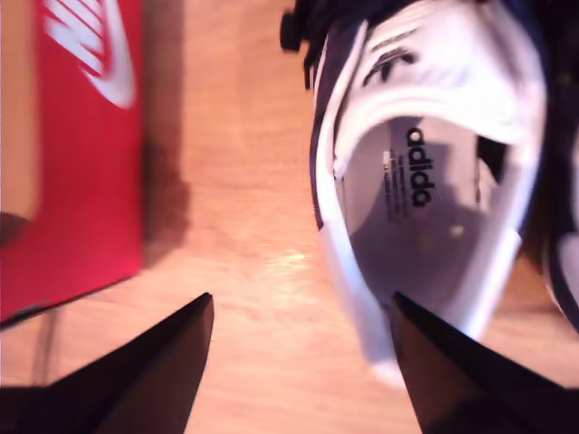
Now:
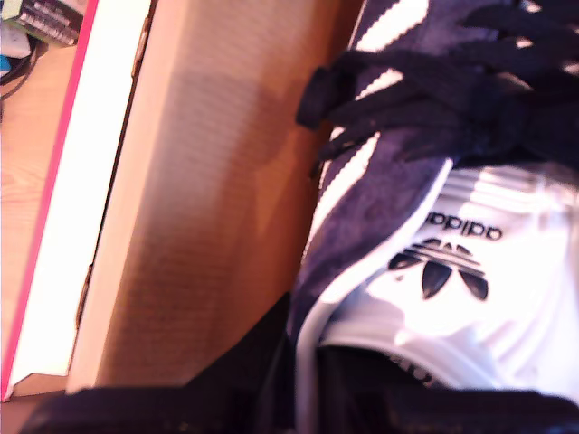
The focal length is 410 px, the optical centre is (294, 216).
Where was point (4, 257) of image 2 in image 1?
out of view
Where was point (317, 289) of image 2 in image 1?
moved
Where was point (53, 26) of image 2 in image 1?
out of view
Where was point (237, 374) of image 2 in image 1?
on the gripper
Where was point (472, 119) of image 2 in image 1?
out of view
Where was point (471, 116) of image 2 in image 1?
out of view
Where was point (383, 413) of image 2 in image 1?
on the gripper
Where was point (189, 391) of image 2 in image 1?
on the gripper
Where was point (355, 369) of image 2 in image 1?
on the gripper
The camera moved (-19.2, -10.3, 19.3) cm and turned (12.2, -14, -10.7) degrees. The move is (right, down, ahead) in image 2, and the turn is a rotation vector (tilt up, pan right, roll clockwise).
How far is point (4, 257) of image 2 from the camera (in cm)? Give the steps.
In image 1: out of view, so can't triangulate
Depth by eye ≈ 37.6 cm
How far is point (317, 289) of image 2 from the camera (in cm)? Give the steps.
In image 1: it moved, so can't triangulate
Depth by eye ≈ 8.5 cm
